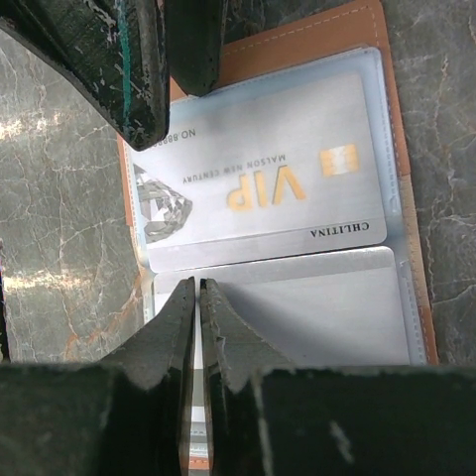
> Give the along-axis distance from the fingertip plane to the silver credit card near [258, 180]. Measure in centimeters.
2.4 centimeters.
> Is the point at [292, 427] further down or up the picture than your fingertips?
Down.
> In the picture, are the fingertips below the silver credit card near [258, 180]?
Yes.
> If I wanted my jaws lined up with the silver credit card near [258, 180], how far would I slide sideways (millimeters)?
Right: 20 millimeters.
